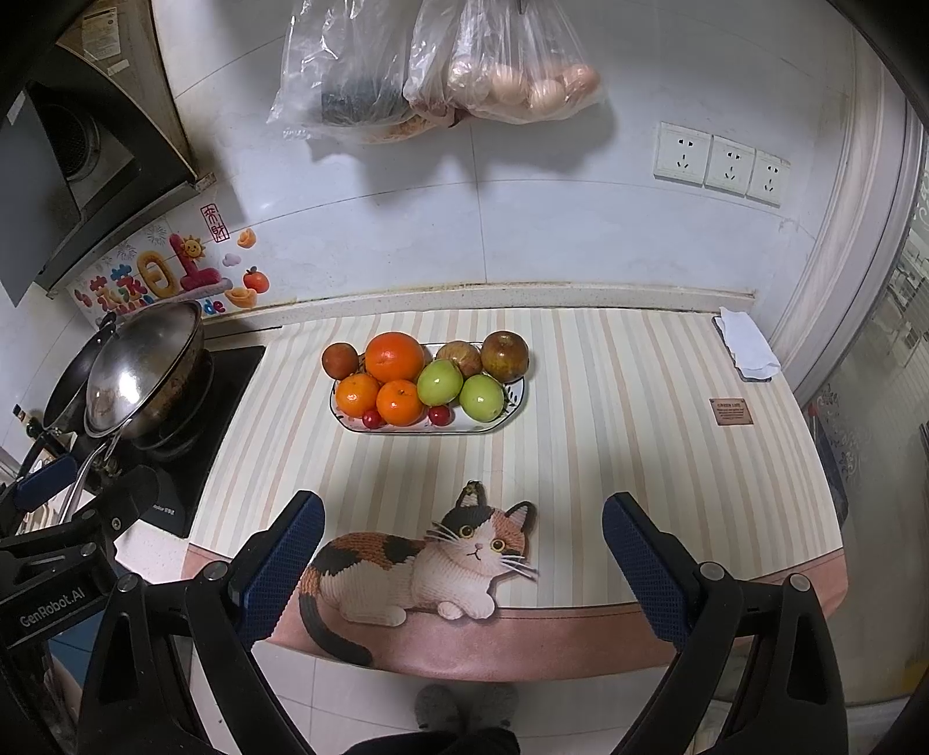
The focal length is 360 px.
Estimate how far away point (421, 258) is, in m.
0.57
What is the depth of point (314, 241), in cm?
53.7
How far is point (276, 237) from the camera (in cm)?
52.5
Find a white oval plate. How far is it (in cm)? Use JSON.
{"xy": [514, 391], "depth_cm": 47.8}
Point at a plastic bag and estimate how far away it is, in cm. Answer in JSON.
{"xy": [353, 98], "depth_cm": 26.4}
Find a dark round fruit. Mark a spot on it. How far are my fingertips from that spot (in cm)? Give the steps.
Where the fingertips would meet: at (464, 492), depth ≈ 12.9 cm
Dark round fruit: at (340, 358), depth ≈ 48.4 cm
Forward = object depth - fingertip depth = 48.4 - 12.9 = 35.5 cm
Right of the fingertips ≈ -17.2 cm
Down from the fingertips ≈ -8.6 cm
Total distance = sqrt(forward^2 + right^2 + down^2) = sqrt(35.5^2 + (-17.2)^2 + (-8.6)^2) = 40.4 cm
